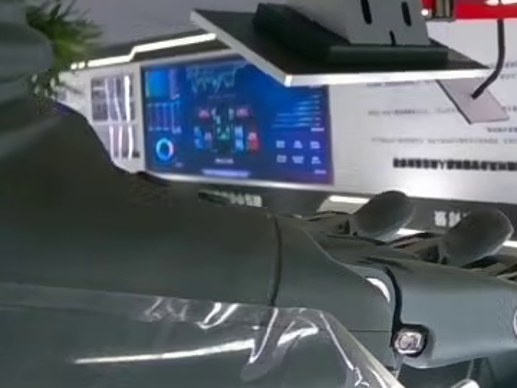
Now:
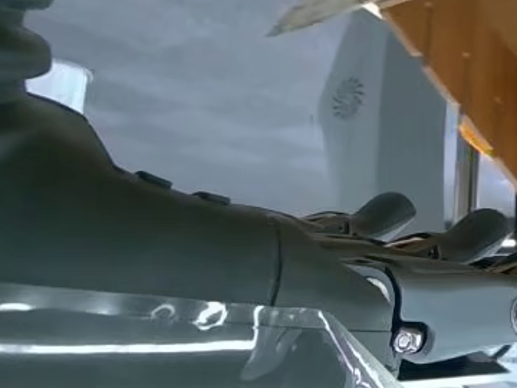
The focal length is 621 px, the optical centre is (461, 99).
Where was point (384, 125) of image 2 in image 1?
out of view
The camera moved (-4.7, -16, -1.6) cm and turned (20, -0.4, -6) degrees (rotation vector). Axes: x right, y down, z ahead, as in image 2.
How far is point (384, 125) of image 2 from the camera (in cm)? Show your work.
Match in image 1: out of view, so can't triangulate
Depth by eye ≈ 118.3 cm
